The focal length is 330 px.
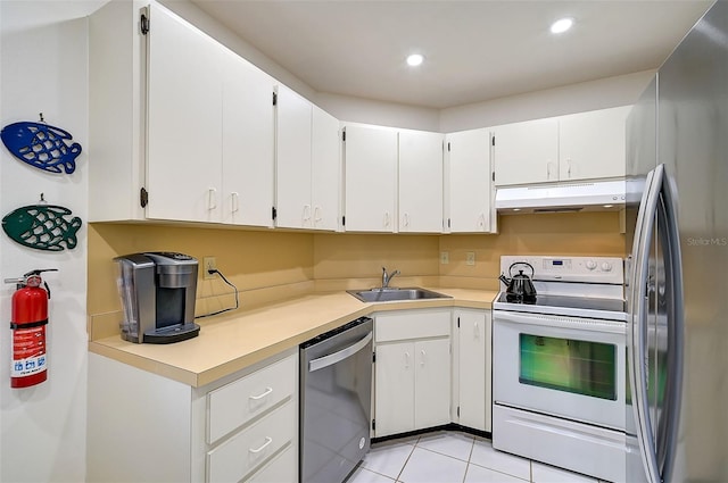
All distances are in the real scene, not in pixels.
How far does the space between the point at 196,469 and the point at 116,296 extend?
0.81 metres

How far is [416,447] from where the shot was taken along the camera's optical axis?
7.02ft

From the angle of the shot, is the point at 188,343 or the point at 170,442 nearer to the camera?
the point at 170,442

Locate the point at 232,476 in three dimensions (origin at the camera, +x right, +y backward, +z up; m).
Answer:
(-0.44, -1.11, -0.79)

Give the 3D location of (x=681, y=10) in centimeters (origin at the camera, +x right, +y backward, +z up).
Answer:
(163, -170, 119)

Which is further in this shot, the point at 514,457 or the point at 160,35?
the point at 514,457

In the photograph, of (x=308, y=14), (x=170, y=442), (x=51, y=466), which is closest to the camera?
(x=170, y=442)

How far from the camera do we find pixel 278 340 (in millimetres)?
1316

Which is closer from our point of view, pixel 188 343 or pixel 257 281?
pixel 188 343

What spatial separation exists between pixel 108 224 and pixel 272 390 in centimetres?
95

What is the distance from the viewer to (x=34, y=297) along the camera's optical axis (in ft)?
3.67

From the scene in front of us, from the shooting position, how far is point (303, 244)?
8.36 ft

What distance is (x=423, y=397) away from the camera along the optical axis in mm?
2193

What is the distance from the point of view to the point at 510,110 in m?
2.70

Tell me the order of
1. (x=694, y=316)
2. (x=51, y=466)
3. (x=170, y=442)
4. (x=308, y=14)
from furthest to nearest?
(x=308, y=14), (x=51, y=466), (x=170, y=442), (x=694, y=316)

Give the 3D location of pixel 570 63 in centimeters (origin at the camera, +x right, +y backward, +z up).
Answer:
(138, -221, 120)

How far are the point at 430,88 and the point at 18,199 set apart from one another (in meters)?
2.47

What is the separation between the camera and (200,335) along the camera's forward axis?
139cm

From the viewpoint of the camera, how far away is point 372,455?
2055 millimetres

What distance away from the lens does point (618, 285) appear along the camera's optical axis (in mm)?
2268

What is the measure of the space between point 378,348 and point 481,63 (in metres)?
2.00

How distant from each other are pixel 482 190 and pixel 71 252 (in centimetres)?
239

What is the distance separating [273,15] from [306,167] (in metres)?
0.81
